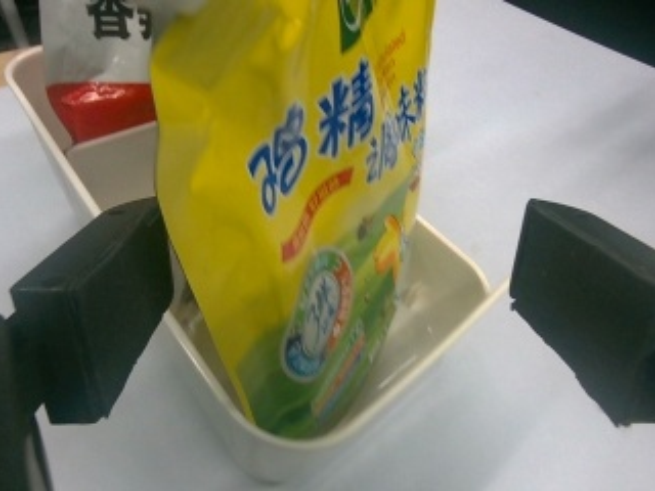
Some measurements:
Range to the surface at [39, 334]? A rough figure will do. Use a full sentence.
From the lens, the surface at [39, 334] is about 6 cm away.

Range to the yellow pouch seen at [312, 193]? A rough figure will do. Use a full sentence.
From the lens, the yellow pouch seen at [312, 193] is about 10 cm away.

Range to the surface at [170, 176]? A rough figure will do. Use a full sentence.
From the lens, the surface at [170, 176] is about 8 cm away.

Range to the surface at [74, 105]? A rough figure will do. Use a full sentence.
From the lens, the surface at [74, 105] is about 20 cm away.

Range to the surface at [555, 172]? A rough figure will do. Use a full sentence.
From the lens, the surface at [555, 172] is about 37 cm away.

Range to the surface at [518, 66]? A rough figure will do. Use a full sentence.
From the lens, the surface at [518, 66] is about 49 cm away.

